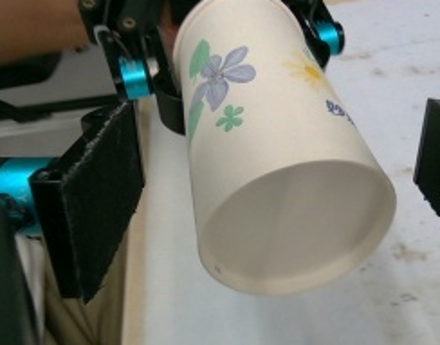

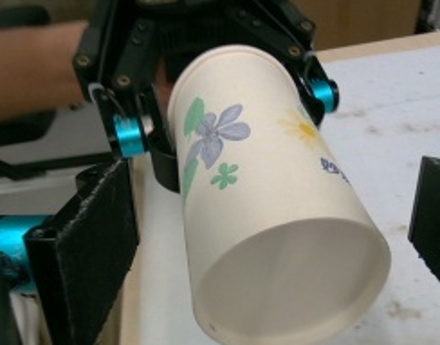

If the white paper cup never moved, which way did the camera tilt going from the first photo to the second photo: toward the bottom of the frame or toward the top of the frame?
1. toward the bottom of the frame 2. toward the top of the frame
2. toward the top of the frame
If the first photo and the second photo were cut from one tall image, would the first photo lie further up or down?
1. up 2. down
2. down
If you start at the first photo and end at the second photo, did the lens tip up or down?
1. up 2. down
1. up
